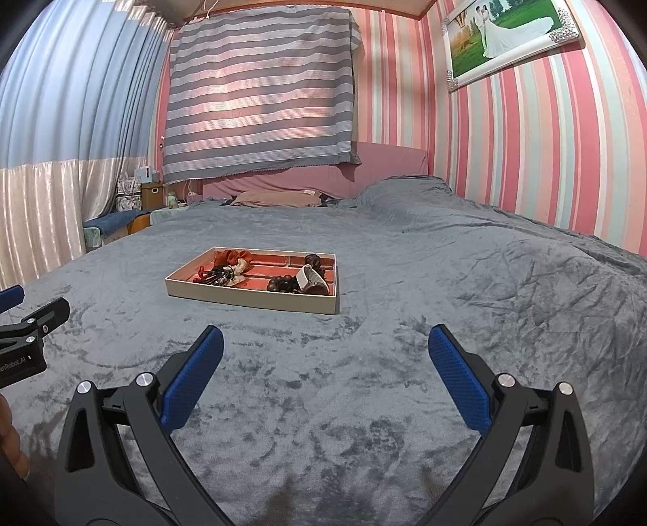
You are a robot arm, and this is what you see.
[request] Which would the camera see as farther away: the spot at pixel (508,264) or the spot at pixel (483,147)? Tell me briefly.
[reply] Farther: the spot at pixel (483,147)
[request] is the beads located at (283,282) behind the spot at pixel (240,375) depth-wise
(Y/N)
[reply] Y.
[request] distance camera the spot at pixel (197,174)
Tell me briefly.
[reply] I'd say 190.0 centimeters.
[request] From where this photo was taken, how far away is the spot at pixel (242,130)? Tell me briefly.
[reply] 183.3 centimeters or so.
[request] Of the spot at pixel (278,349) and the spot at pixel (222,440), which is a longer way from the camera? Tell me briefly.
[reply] The spot at pixel (278,349) is further.
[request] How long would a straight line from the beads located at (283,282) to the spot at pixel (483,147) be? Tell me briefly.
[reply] Looks like 151.6 centimeters.
